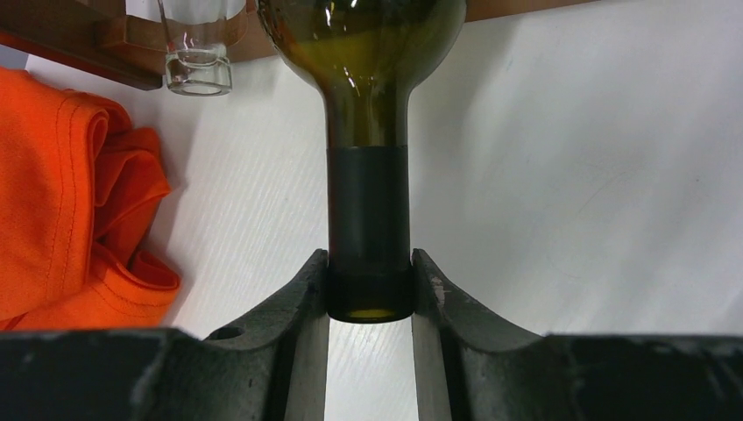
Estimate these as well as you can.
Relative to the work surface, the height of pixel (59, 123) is 0.060 m.
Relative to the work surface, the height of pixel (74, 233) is 0.050 m.
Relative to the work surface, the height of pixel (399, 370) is 0.000 m.
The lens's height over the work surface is 0.187 m.
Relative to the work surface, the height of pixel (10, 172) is 0.066 m.
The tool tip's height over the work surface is 0.045 m.
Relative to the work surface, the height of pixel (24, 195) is 0.063 m.
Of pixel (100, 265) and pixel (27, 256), pixel (27, 256) is higher.
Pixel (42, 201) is 0.059 m above the work surface.
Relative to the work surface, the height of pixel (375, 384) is 0.000 m.
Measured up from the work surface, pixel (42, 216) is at 0.059 m.
